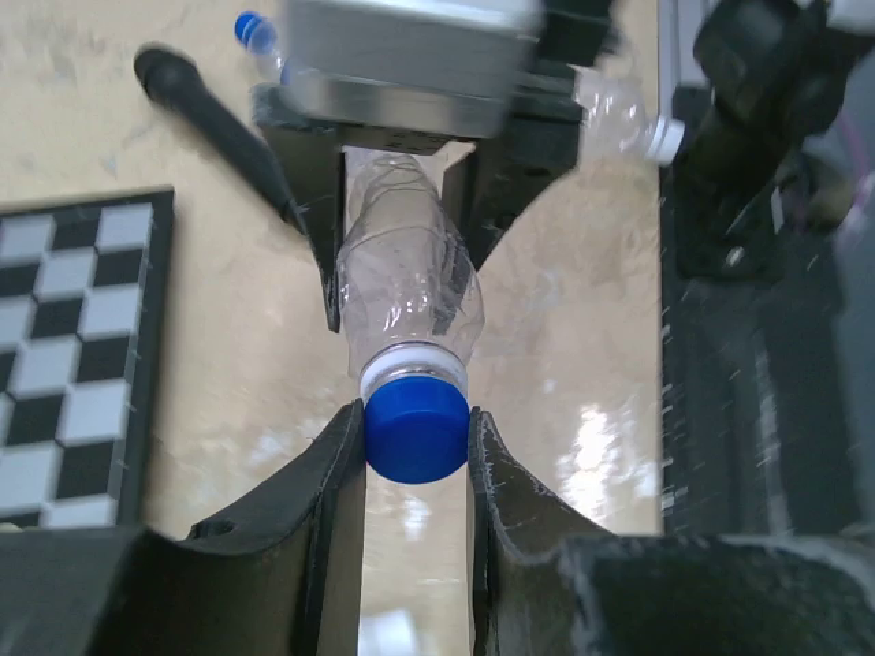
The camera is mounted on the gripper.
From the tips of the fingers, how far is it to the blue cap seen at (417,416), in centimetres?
~1.7 cm
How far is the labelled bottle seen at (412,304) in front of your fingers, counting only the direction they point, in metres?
~0.034 m
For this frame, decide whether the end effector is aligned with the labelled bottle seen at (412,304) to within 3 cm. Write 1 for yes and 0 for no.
1
